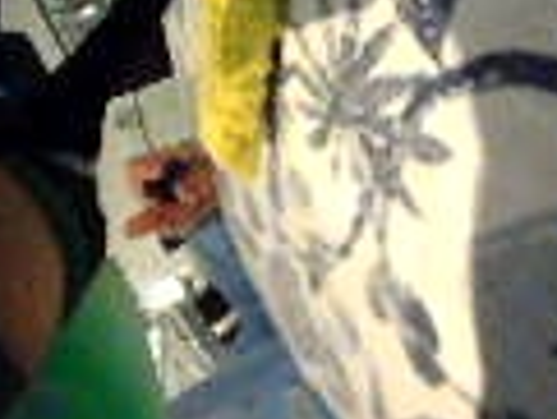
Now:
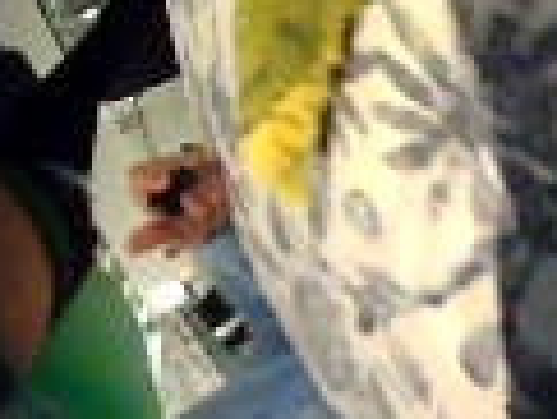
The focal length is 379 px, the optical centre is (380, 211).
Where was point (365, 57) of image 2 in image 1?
[288, 68]
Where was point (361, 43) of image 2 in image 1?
[285, 58]
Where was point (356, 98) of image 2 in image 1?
[286, 98]
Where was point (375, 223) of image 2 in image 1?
[306, 194]
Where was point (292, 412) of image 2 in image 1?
[277, 393]
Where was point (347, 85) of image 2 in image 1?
[280, 88]
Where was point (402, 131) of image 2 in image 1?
[311, 120]
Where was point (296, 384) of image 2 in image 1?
[281, 368]
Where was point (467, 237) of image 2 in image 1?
[352, 194]
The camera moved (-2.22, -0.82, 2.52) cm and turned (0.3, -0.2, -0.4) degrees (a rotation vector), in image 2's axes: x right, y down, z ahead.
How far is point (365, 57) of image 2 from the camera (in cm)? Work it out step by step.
In image 1: (288, 68)
Lens distortion: too large to triangulate
Estimated depth: about 7.4 cm
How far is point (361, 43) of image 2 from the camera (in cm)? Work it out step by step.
In image 1: (285, 58)
Lens distortion: too large to triangulate
Estimated depth: about 7.4 cm
